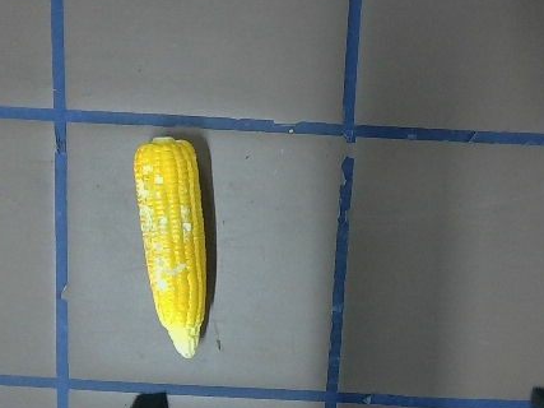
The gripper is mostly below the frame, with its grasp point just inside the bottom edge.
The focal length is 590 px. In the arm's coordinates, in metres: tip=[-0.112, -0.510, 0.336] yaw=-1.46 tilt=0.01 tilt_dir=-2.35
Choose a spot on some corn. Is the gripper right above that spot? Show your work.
Corn: pixel (166, 176)
Spot straight below the gripper: (313, 210)
Offset right in the picture ≈ -0.112 m
Offset up in the picture ≈ 0.037 m
Picture right, in the arm's axes = (cos(yaw), sin(yaw)) = (cos(-1.46), sin(-1.46)) = (0.111, -0.994)
Picture up, in the arm's axes = (-sin(yaw), cos(yaw)) = (0.994, 0.111)
Move = offset right × picture right + offset up × picture up = -0.112 × (0.111, -0.994) + 0.037 × (0.994, 0.111) = (0.024, 0.115) m
Goal = tip + move = (-0.112, -0.510) + (0.024, 0.115) = (-0.088, -0.395) m
Distance to move = √(0.024² + 0.115²) = 0.117 m
Lined up (within 0.02 m)? 0.117 ≥ 0.02, so no
